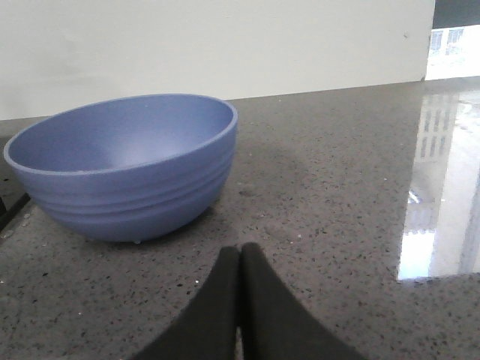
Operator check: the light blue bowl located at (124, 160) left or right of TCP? Left.
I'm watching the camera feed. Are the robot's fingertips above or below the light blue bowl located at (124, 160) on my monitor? Below.
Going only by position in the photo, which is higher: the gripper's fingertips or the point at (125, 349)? The gripper's fingertips.
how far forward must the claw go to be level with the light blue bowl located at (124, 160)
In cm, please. 20.2 centimetres.
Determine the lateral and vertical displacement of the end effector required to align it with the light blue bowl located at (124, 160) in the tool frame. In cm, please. 10.0 centimetres to the left and 3.1 centimetres down.
